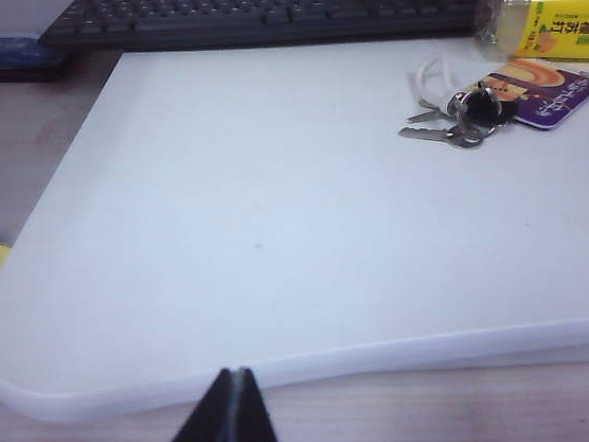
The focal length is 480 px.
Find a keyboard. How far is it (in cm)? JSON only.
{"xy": [270, 14], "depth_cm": 43.8}
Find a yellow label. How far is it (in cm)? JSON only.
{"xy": [571, 14], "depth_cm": 37.3}
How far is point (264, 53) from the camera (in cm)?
43.1
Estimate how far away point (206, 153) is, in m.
0.304
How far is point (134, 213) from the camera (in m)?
0.258
